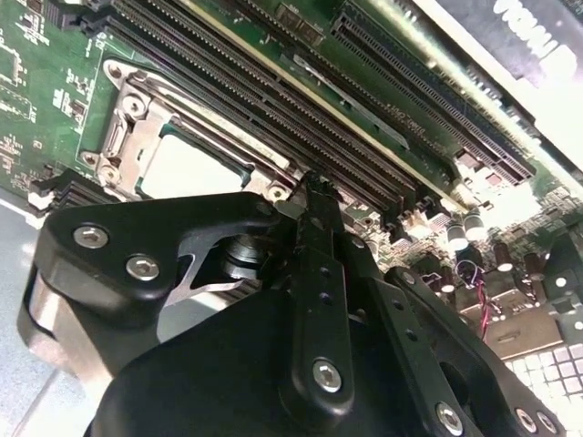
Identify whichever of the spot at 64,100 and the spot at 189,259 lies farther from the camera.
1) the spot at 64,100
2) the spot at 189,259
1) the spot at 64,100
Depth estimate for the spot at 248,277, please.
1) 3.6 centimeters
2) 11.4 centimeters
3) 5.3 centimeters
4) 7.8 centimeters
2) 11.4 centimeters
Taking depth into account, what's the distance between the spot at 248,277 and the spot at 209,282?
1.5 centimeters
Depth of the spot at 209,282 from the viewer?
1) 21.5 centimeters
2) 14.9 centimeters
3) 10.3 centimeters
3) 10.3 centimeters
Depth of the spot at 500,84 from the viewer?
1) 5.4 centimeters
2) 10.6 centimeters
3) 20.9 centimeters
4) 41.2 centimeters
1) 5.4 centimeters
